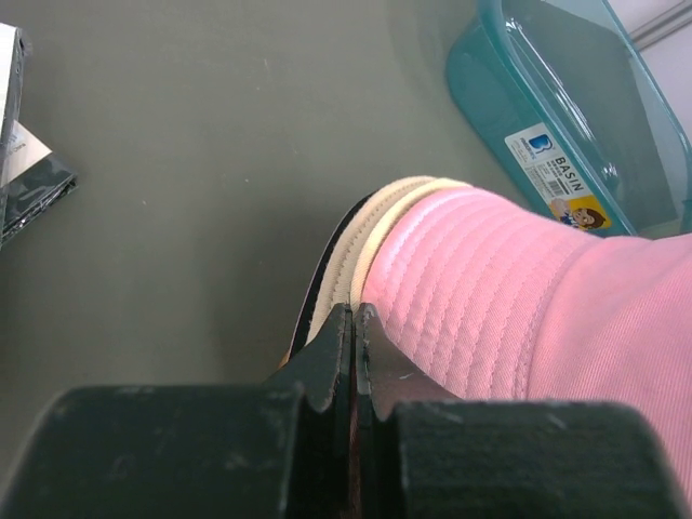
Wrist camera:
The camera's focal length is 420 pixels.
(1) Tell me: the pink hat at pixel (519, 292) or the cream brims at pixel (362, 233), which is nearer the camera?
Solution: The pink hat is nearer.
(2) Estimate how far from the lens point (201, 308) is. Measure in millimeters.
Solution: Point (201, 308) sits about 245 mm away.
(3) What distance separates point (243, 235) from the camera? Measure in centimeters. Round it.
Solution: I'd say 27 cm.
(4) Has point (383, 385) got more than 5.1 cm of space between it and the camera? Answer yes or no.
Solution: yes
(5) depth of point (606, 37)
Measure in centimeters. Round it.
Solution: Point (606, 37) sits about 49 cm away.
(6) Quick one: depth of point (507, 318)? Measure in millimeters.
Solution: 127 mm, roughly.
